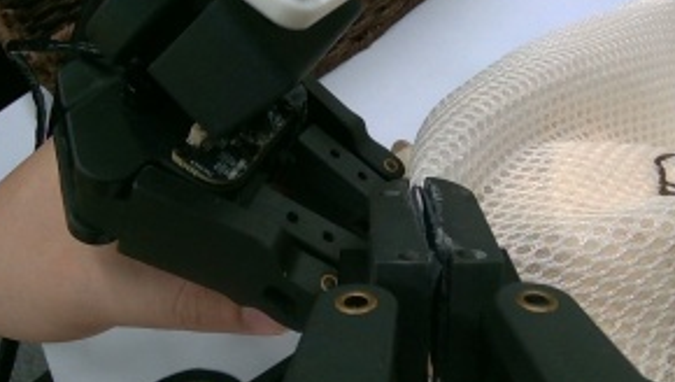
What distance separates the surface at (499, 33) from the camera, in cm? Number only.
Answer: 35.4
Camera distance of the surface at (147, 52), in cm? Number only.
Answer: 11.5
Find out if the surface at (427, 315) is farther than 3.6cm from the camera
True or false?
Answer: True
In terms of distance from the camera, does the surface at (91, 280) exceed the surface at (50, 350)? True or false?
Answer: False
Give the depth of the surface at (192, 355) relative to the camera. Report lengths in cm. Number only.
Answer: 28.3
